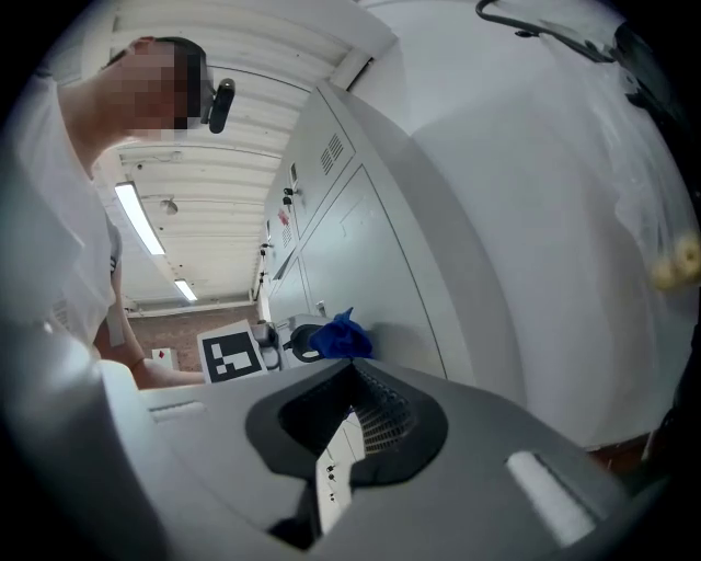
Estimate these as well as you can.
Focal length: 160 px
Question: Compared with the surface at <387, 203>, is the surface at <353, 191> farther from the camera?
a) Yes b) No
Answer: a) Yes

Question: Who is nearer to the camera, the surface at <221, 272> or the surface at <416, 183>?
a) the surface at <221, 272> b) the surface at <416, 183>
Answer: b) the surface at <416, 183>

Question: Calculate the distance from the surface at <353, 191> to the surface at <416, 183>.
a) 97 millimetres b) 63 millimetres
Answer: a) 97 millimetres

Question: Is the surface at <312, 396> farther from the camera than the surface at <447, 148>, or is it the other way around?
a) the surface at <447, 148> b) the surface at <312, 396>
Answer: a) the surface at <447, 148>

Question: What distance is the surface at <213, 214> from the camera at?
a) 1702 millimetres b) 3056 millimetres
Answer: a) 1702 millimetres

